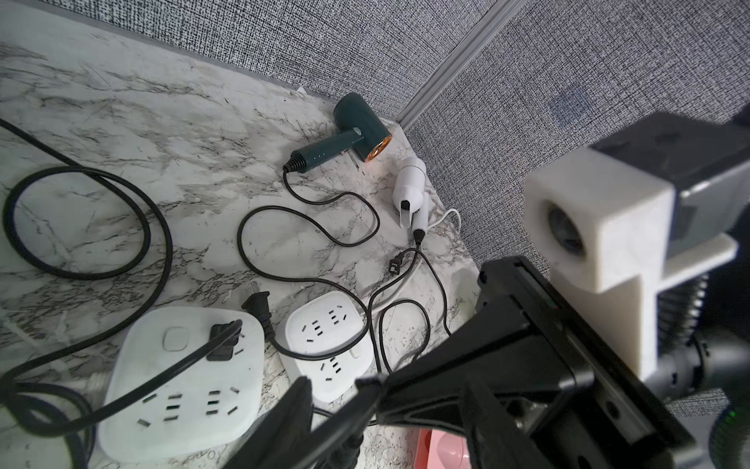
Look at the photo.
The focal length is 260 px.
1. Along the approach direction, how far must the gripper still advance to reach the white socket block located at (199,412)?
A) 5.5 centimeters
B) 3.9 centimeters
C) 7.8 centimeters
A
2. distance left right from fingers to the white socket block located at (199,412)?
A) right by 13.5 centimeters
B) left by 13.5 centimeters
B
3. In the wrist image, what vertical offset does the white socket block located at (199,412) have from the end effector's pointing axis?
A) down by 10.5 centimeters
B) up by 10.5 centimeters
A
